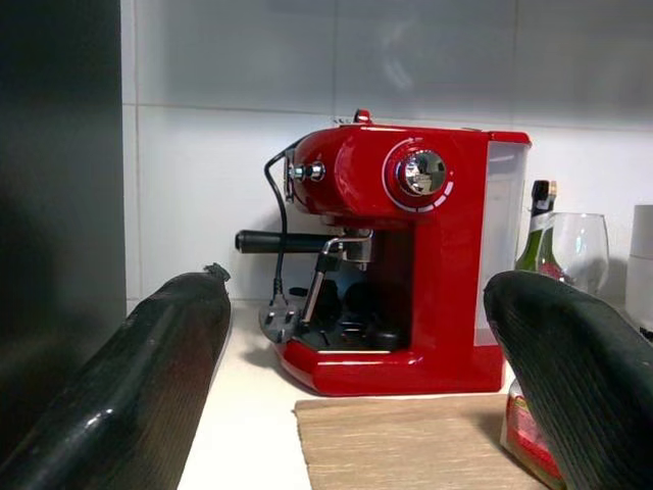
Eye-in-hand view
- the spot at (594, 409) z distance from camera: 2.5 in.
- closer to viewer the spot at (146, 88) vs the spot at (339, 152): The spot at (339, 152).
- the spot at (178, 142) distance from viewpoint: 23.6 in.
- measured depth of the spot at (335, 64): 24.4 in.
- distance camera to the spot at (210, 212): 24.2 in.
- est. distance the spot at (339, 152) to the spot at (335, 64): 11.3 in.
- spatial distance the spot at (594, 409) to the spot at (444, 386): 15.5 in.
